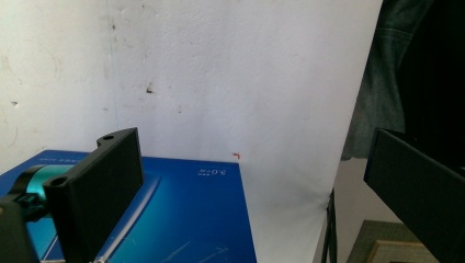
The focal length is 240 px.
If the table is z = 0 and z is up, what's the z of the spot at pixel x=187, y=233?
5.2 inches.

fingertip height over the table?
7.3 inches.

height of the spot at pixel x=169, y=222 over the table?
4.7 inches.

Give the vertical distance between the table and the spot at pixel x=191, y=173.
1.4 inches.

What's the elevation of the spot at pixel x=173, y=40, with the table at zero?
0.0 inches.

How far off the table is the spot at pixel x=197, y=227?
5.0 inches.

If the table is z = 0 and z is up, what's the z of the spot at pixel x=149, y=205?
4.0 inches.

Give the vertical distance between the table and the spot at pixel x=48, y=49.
0.0 inches.

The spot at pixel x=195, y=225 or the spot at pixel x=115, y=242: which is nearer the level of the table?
The spot at pixel x=195, y=225.

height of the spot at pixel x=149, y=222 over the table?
4.8 inches.

